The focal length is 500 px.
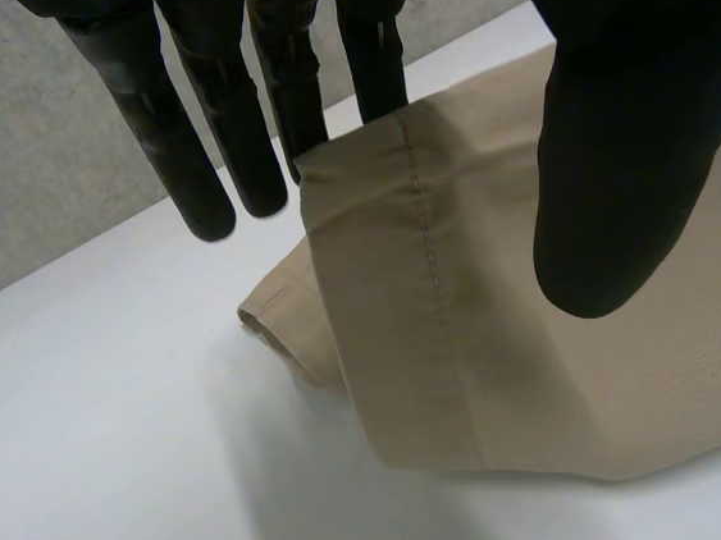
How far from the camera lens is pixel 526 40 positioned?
67.1 cm

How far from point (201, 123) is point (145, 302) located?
275 mm

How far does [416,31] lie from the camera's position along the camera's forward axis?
0.722 metres

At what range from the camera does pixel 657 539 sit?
20.3cm

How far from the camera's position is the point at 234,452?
305 millimetres

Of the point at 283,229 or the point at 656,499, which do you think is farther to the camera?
the point at 283,229

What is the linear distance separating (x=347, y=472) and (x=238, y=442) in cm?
7.9

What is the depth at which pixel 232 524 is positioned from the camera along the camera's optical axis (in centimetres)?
27.1

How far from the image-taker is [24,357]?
18.34 inches

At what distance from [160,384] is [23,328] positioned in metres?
0.237

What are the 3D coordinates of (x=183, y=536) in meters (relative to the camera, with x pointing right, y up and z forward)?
(-0.097, -0.147, 0.275)

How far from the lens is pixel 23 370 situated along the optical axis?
44.9cm

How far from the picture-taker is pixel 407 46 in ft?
2.376

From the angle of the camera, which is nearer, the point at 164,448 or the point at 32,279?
the point at 164,448

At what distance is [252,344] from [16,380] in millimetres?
235

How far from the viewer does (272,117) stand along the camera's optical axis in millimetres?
678

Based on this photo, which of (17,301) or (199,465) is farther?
(17,301)

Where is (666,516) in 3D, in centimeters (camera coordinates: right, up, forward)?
(12.9, -10.4, 20.8)

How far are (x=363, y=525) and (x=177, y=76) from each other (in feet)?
1.822

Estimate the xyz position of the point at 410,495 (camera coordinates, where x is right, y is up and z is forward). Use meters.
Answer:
(0.025, -0.113, 0.249)

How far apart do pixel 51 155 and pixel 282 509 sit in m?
0.514

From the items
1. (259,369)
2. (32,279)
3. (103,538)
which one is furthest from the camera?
(32,279)

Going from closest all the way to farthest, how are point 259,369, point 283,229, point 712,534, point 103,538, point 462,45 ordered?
point 712,534, point 103,538, point 259,369, point 283,229, point 462,45
